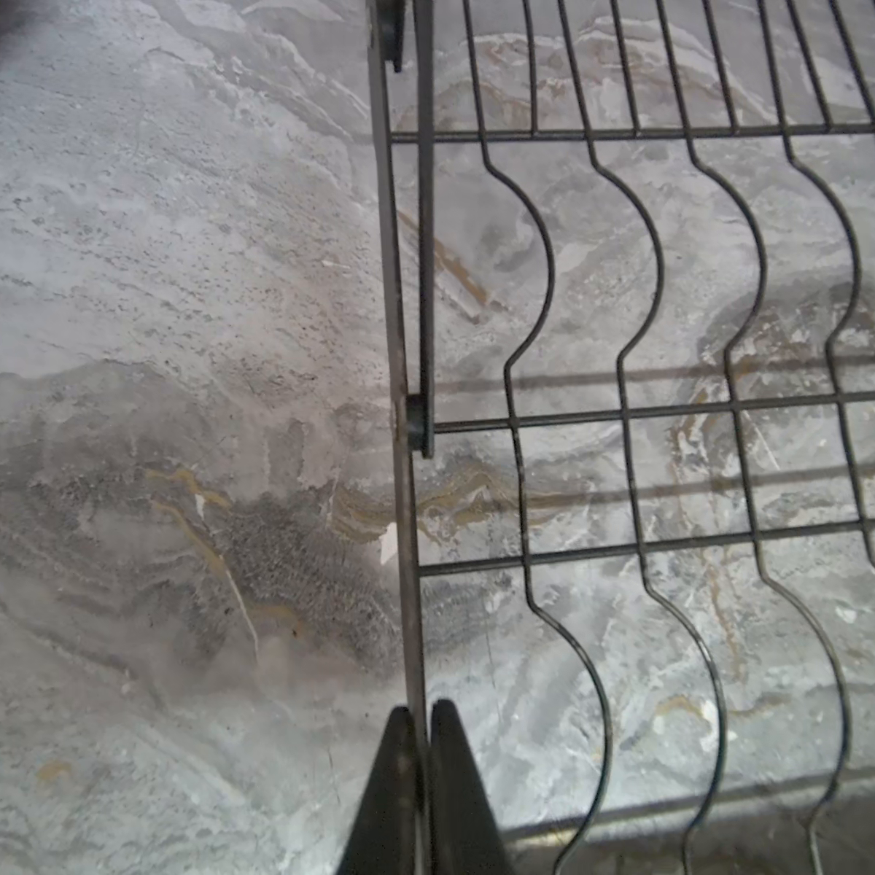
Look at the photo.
Q: Which half of the photo could you skip when looking for the part of the dish rack at x=825, y=86, left or right?
A: left
Q: Would the dish rack at x=825, y=86 mostly fit inside a crop of the image's left half?
A: no
